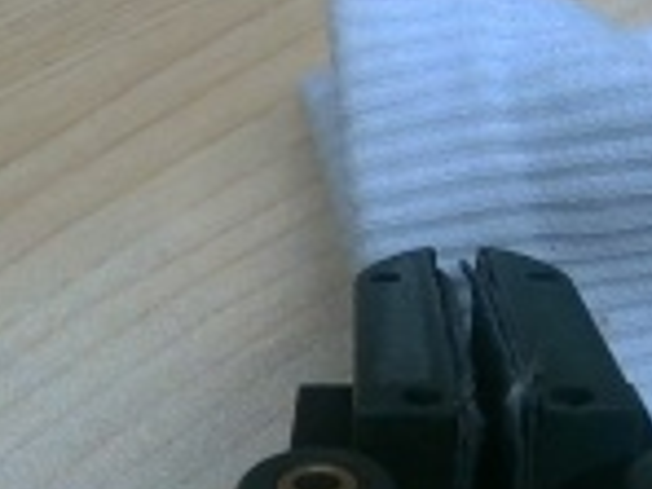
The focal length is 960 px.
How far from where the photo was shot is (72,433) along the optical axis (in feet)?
0.407

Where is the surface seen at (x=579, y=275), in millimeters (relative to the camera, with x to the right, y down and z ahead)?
(29, 4, 110)

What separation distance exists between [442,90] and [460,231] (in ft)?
0.054

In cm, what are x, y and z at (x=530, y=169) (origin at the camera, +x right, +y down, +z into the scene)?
(2.3, -0.8, 10.8)

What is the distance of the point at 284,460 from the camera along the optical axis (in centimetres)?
7.4

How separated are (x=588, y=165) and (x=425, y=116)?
19 millimetres

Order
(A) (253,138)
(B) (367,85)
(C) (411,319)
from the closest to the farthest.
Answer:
1. (C) (411,319)
2. (B) (367,85)
3. (A) (253,138)

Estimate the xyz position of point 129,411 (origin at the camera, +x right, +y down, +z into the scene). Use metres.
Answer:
(-0.025, 0.022, 0.125)

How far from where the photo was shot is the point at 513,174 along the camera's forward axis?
10.8cm

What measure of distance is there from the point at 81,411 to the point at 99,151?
41mm

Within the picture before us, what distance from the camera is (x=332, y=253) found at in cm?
13.4

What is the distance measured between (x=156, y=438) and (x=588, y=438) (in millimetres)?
65

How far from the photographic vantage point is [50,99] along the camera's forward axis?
15.0cm

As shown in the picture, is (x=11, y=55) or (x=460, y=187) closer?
(x=460, y=187)

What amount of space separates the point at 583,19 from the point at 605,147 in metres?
0.018

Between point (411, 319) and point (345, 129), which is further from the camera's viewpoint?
point (345, 129)

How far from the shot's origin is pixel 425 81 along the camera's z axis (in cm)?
11.2

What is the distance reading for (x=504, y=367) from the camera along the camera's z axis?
0.274ft

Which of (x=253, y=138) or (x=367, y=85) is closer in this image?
(x=367, y=85)

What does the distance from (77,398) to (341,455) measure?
6.3 cm

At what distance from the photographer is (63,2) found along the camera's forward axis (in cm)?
16.0

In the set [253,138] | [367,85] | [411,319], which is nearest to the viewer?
[411,319]

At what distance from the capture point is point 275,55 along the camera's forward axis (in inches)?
5.93
